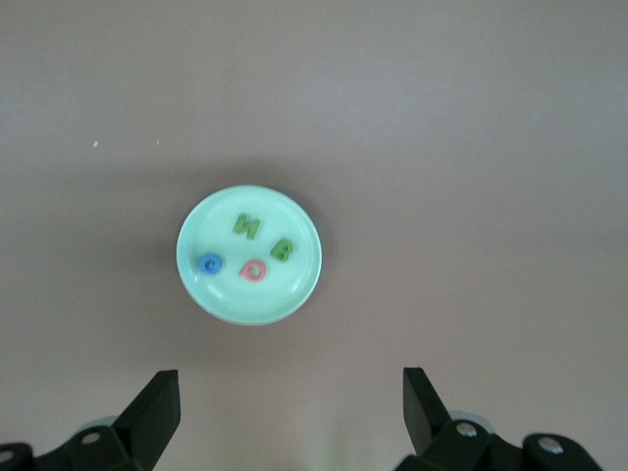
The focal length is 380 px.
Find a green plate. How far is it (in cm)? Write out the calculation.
Position in the image: (249, 254)
Edge pixels: (177, 255), (321, 255)
Size in the image = 321 - 177 = 144 px
Real size: about 19.9 cm
Distance from the camera = focal length * real size / size in the image = 380 * 19.9 / 144 = 52.5 cm
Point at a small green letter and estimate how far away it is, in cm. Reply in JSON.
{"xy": [242, 226], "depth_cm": 53.2}
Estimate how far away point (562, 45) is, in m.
0.487
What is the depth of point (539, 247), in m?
0.559
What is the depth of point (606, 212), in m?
0.548
